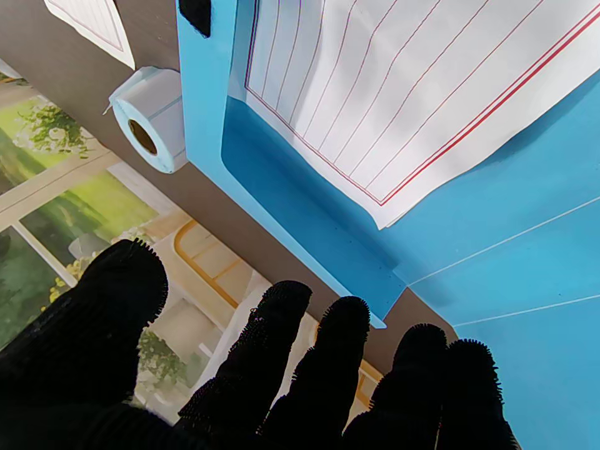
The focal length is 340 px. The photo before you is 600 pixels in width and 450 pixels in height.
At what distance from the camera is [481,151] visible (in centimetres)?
19.2

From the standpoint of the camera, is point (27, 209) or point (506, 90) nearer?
point (506, 90)

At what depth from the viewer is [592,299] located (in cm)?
21.4

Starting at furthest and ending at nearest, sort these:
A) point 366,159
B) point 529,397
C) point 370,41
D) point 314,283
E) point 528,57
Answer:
1. point 314,283
2. point 529,397
3. point 366,159
4. point 370,41
5. point 528,57

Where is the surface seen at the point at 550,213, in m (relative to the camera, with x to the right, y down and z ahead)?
(0.138, -0.006, 0.197)

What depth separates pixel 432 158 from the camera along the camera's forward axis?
0.710 ft

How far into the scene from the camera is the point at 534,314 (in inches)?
9.90

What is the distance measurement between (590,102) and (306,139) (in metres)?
0.171

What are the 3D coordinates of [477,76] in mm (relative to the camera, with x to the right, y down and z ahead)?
(85, -71, 172)

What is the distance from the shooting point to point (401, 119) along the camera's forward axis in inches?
8.39

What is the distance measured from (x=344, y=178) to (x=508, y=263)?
5.07 inches

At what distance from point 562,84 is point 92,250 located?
1.921 feet

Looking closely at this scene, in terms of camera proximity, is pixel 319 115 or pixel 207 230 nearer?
pixel 319 115

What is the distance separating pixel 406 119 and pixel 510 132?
0.182 ft

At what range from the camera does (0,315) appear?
1.449ft

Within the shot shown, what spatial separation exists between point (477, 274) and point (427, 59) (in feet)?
0.523

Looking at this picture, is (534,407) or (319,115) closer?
(319,115)

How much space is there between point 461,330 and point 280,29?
0.949ft

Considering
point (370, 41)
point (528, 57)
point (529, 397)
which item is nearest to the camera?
point (528, 57)

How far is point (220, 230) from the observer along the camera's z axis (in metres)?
0.550

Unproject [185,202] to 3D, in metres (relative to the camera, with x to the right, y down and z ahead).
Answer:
(-0.193, -0.038, 0.567)

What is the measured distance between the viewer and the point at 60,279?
48.8 cm

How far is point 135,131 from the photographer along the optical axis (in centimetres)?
35.0
